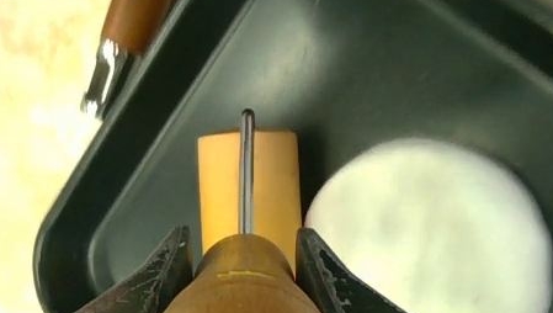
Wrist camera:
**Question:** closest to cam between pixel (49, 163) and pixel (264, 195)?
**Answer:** Pixel (264, 195).

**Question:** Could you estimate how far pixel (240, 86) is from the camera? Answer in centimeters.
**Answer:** 24.5 cm.

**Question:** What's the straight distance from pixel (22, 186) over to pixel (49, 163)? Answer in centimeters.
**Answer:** 2.7 cm.

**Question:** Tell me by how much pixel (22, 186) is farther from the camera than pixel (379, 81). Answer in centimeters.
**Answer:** 9.2 cm.

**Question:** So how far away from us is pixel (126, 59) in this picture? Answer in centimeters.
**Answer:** 24.9 cm.

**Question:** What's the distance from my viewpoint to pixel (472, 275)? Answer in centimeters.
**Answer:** 17.6 cm.

